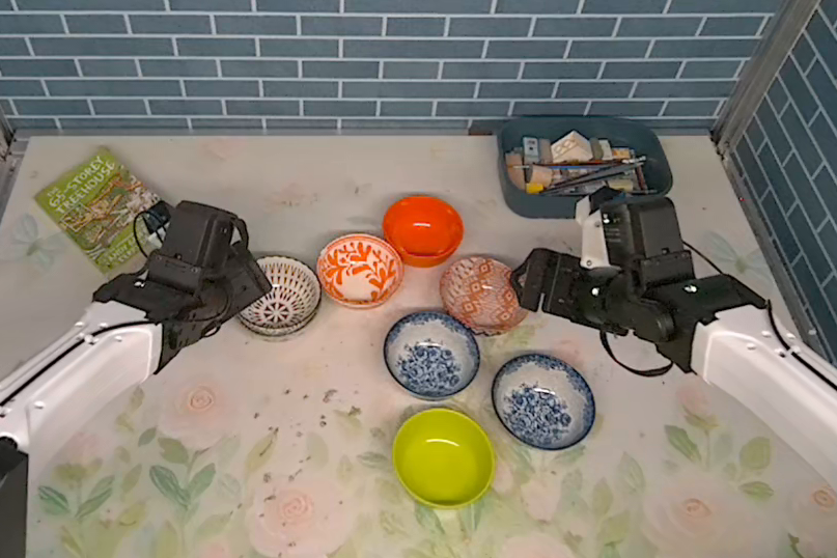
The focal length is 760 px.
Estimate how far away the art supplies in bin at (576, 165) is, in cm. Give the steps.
Physical size ≈ 21.8 cm
Endpoints: (505, 165), (646, 165)
Apparent size = 646 - 505 = 141 px
Distance from the camera = focal length · physical size / apparent size = 760 · 21.8 / 141 = 117.5 cm
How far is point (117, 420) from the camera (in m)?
0.924
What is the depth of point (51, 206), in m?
1.110
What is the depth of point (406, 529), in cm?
84.6
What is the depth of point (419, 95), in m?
1.211
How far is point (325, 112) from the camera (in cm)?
124.7
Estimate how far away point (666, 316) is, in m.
0.627
